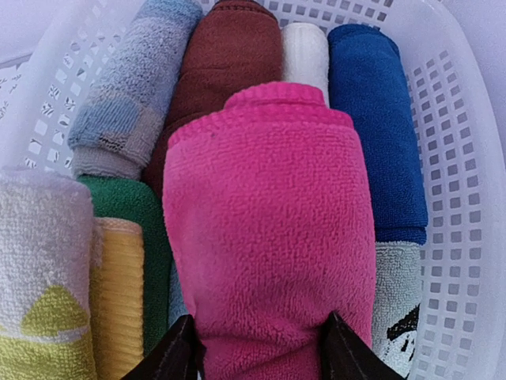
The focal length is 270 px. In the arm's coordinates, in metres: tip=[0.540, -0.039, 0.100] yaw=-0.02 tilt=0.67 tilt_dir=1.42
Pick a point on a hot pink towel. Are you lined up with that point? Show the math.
Hot pink towel: at (267, 209)
Where the gripper would land if lowered straight down: (257, 326)
Gap right in the picture ≈ 0.001 m
Gap up in the picture ≈ 0.041 m
Picture right, in the arm's axes = (cos(yaw), sin(yaw)) = (cos(-0.02), sin(-0.02)) = (1.000, -0.020)
Picture up, in the arm's axes = (-sin(yaw), cos(yaw)) = (0.020, 1.000)
Move = gap right * picture right + gap up * picture up = 0.001 * (1.000, -0.020) + 0.041 * (0.020, 1.000) = (0.002, 0.041) m
Target = tip + move = (0.540, -0.039) + (0.002, 0.041) = (0.542, 0.002) m
Length of the move = sqrt(0.002^2 + 0.041^2) = 0.041 m
Lined up (within 0.02 m)? 0.041 >= 0.02, so no
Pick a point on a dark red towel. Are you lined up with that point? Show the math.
Dark red towel: at (234, 51)
Where the gripper would land if lowered straight down: (257, 326)
Gap right in the picture ≈ -0.007 m
Gap up in the picture ≈ 0.145 m
Picture right, in the arm's axes = (cos(yaw), sin(yaw)) = (cos(-0.02), sin(-0.02)) = (1.000, -0.020)
Picture up, in the arm's axes = (-sin(yaw), cos(yaw)) = (0.020, 1.000)
Move = gap right * picture right + gap up * picture up = -0.007 * (1.000, -0.020) + 0.145 * (0.020, 1.000) = (-0.004, 0.145) m
Target = tip + move = (0.540, -0.039) + (-0.004, 0.145) = (0.536, 0.106) m
Length of the move = sqrt((-0.004)^2 + 0.145^2) = 0.145 m
Lined up (within 0.02 m)? 0.145 >= 0.02, so no
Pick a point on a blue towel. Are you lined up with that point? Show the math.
Blue towel: at (368, 86)
Where the gripper would land if lowered straight down: (257, 326)
Gap right in the picture ≈ 0.079 m
Gap up in the picture ≈ 0.128 m
Picture right, in the arm's axes = (cos(yaw), sin(yaw)) = (cos(-0.02), sin(-0.02)) = (1.000, -0.020)
Picture up, in the arm's axes = (-sin(yaw), cos(yaw)) = (0.020, 1.000)
Move = gap right * picture right + gap up * picture up = 0.079 * (1.000, -0.020) + 0.128 * (0.020, 1.000) = (0.082, 0.126) m
Target = tip + move = (0.540, -0.039) + (0.082, 0.126) = (0.622, 0.087) m
Length of the move = sqrt(0.082^2 + 0.126^2) = 0.150 m
Lined up (within 0.02 m)? 0.150 >= 0.02, so no
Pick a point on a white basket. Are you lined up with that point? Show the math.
White basket: at (462, 318)
Where the gripper would land if lowered straight down: (257, 326)
Gap right in the picture ≈ 0.119 m
Gap up in the picture ≈ -0.022 m, ignoring height (the point only appears above the landing spot because of the viewpoint)
Picture right, in the arm's axes = (cos(yaw), sin(yaw)) = (cos(-0.02), sin(-0.02)) = (1.000, -0.020)
Picture up, in the arm's axes = (-sin(yaw), cos(yaw)) = (0.020, 1.000)
Move = gap right * picture right + gap up * picture up = 0.119 * (1.000, -0.020) + (-0.022) * (0.020, 1.000) = (0.119, -0.024) m
Target = tip + move = (0.540, -0.039) + (0.119, -0.024) = (0.659, -0.063) m
Length of the move = sqrt(0.119^2 + (-0.024)^2) = 0.121 m
Lined up (within 0.02 m)? 0.121 >= 0.02, so no
